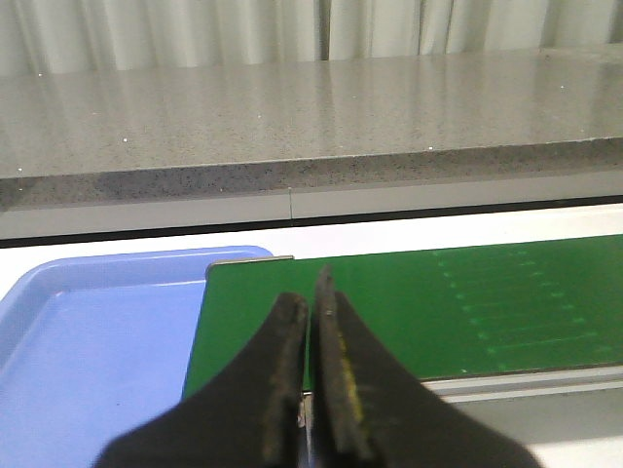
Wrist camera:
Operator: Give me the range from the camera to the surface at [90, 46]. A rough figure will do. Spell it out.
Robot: One hundred eleven centimetres
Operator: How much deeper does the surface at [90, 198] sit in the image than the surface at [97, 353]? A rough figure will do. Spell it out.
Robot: Sixteen centimetres
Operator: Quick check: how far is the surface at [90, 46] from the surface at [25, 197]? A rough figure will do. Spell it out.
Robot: Sixty-six centimetres
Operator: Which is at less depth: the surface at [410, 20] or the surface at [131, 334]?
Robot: The surface at [131, 334]
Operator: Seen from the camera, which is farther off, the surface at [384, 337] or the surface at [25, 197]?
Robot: The surface at [25, 197]
